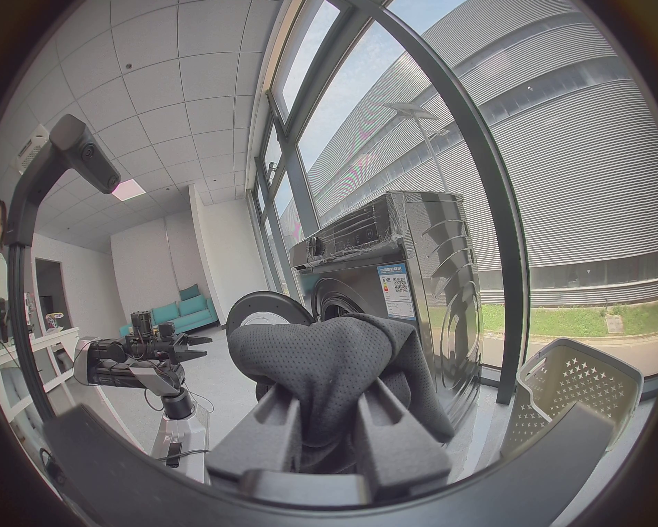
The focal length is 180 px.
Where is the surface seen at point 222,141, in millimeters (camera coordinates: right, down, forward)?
(-1760, -2017, 2353)

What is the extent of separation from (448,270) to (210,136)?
11.139 feet

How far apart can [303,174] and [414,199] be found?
5.478ft

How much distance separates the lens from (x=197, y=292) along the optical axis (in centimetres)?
389.0

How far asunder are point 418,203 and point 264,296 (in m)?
0.653

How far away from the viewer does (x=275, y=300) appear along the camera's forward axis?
72.0 cm

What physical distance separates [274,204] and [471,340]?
134.94 inches

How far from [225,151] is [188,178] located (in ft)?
3.505

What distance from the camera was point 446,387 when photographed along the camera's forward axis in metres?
0.331

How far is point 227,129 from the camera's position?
214.1 cm

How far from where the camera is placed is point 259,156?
3.076 meters

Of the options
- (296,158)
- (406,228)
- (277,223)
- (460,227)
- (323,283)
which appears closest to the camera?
(406,228)

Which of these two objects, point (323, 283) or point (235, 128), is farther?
point (235, 128)

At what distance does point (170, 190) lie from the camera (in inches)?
115.31

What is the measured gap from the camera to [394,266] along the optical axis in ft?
1.024

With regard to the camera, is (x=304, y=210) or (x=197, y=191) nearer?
(x=304, y=210)

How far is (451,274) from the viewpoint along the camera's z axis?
1.197ft

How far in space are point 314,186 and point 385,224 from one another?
1541 mm

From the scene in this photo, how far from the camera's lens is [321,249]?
1.690 feet

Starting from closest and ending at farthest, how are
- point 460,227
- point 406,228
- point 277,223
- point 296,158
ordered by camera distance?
point 406,228 → point 460,227 → point 296,158 → point 277,223

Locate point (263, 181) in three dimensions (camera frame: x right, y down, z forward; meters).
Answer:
(-1.245, -1.564, 3.134)

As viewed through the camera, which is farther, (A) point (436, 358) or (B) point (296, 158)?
(B) point (296, 158)

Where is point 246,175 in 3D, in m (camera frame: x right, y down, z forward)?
(-1.882, -2.013, 3.631)
